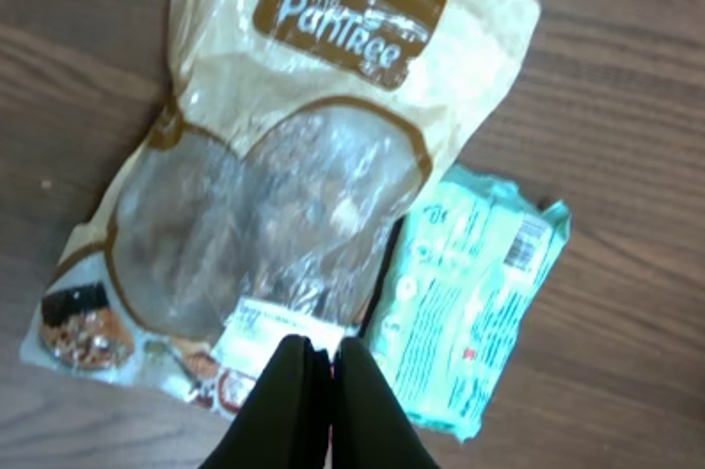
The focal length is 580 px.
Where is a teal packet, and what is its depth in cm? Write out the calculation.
Pixel: (480, 246)
Edge pixels: (390, 267), (517, 326)
Apparent span = sqrt((517 - 390)^2 + (326 - 267)^2) = 140 px
Actual span: about 6.8 cm
Depth = focal length * actual span / apparent span = 580 * 6.8 / 140 = 28.2 cm
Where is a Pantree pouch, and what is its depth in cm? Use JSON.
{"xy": [348, 38], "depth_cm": 23.3}
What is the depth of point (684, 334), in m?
0.32
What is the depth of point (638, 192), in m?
0.30
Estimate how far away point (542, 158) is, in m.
0.29
